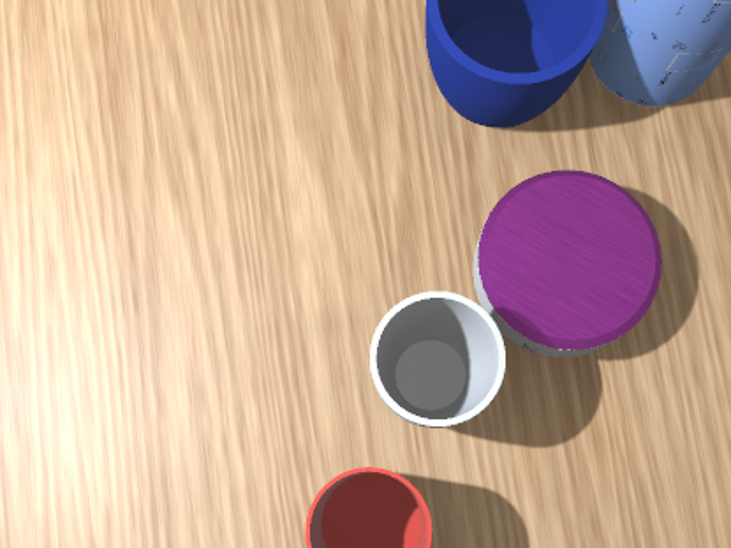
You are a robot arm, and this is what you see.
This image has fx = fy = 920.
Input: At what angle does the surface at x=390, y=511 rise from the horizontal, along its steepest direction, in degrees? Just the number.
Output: 0
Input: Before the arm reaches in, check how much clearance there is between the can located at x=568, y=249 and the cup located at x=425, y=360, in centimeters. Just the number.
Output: 1.2
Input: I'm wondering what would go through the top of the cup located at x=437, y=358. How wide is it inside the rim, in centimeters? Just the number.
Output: 5.1
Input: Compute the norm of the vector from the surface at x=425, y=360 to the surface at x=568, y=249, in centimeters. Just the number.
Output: 8.6
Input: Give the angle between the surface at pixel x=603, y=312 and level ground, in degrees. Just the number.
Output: 0
